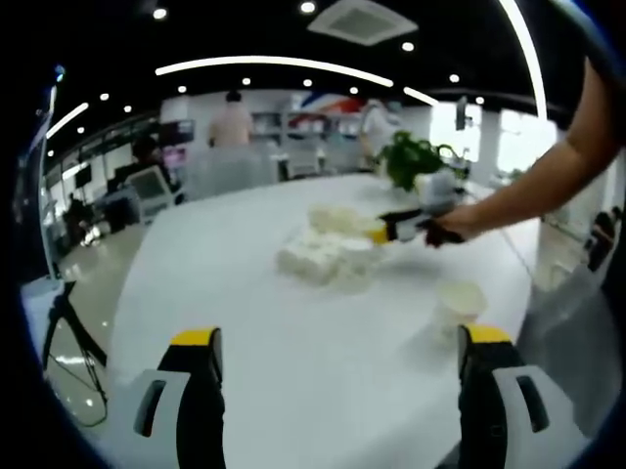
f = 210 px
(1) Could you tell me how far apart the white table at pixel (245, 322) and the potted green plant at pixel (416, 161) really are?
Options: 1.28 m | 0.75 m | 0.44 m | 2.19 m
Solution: 0.75 m
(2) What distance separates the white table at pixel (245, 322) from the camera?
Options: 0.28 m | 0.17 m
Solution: 0.28 m
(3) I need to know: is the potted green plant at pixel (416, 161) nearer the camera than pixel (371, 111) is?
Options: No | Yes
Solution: Yes
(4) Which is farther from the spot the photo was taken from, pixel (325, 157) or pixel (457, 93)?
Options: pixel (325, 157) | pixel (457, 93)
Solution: pixel (457, 93)
